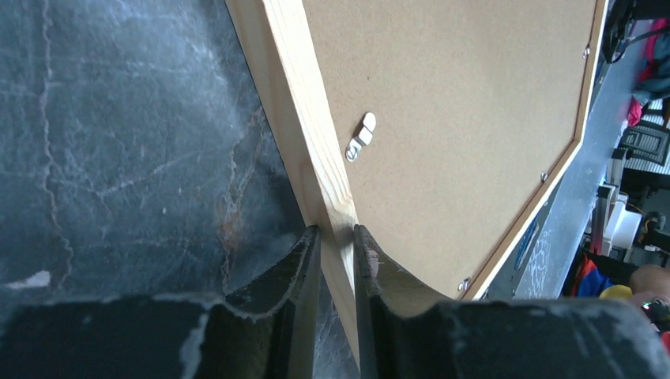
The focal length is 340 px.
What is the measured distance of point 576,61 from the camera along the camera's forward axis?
14.68 inches

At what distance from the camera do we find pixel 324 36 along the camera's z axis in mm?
132

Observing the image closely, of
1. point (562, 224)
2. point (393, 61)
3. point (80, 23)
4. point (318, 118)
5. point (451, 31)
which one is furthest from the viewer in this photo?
point (562, 224)

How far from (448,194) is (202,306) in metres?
0.219

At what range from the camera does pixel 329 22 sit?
5.20 inches

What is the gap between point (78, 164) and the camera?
9.0cm

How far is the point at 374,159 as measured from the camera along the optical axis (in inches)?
6.72

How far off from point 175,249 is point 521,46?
0.914ft

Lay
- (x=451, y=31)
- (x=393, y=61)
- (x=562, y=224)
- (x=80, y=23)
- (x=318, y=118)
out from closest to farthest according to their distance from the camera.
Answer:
(x=80, y=23)
(x=318, y=118)
(x=393, y=61)
(x=451, y=31)
(x=562, y=224)

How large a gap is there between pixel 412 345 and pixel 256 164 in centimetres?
10.0

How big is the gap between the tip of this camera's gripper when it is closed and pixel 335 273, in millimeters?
20

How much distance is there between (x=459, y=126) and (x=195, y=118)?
170mm

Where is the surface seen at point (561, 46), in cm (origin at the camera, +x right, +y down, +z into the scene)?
(21.5, -14.0, 32.9)

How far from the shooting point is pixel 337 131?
0.148 meters

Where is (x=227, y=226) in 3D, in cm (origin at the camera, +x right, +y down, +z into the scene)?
(-4.2, 1.3, 12.7)

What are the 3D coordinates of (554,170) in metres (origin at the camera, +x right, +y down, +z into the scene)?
(0.258, -0.025, 0.409)

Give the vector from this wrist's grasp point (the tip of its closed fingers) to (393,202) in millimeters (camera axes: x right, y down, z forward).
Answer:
(31, -12, 40)

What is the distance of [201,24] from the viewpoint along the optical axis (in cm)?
10.2

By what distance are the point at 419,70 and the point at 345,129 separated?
0.199 feet

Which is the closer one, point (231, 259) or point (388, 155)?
point (231, 259)

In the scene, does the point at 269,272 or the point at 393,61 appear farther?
the point at 393,61

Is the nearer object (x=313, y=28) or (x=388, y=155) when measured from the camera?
(x=313, y=28)

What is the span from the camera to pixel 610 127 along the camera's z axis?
725mm

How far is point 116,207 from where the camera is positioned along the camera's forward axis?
0.324 ft

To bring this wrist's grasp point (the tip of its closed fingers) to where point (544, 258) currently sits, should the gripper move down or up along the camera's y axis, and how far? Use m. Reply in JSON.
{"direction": "down", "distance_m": 0.095}

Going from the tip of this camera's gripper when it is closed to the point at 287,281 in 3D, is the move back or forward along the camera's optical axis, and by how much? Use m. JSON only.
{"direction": "back", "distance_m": 0.063}

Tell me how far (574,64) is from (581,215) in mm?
503
